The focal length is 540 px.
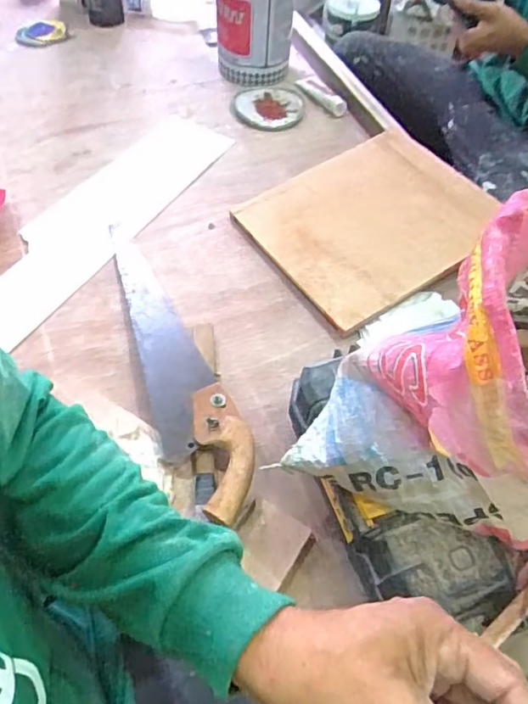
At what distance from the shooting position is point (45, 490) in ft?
1.098

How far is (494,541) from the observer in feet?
1.716

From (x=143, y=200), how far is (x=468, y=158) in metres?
0.654

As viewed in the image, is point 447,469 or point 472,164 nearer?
point 447,469

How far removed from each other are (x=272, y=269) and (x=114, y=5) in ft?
3.121

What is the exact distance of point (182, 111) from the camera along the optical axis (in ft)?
3.788

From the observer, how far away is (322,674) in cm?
25.7

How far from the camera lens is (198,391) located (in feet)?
2.270

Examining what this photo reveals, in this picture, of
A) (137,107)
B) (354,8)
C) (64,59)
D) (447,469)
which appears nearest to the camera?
(447,469)

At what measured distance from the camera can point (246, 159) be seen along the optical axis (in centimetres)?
105.5

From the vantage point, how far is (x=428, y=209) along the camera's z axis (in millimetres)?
939

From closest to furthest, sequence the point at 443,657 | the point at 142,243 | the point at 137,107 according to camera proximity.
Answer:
the point at 443,657, the point at 142,243, the point at 137,107

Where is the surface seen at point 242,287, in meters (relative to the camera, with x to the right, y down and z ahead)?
(-0.035, -0.104, 0.868)

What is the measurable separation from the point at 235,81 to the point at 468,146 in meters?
0.544

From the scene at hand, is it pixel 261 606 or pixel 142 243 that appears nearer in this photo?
pixel 261 606

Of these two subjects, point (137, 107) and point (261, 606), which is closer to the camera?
point (261, 606)

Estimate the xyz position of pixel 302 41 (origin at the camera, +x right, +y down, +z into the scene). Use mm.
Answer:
(91, -729, 1270)

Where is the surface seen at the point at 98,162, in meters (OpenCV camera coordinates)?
(-0.318, -0.363, 1.034)

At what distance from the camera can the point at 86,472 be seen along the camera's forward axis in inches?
13.41

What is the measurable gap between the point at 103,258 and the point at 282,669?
751mm

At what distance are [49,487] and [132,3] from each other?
145.6cm

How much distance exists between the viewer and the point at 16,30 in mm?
1327

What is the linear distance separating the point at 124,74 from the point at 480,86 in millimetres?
820
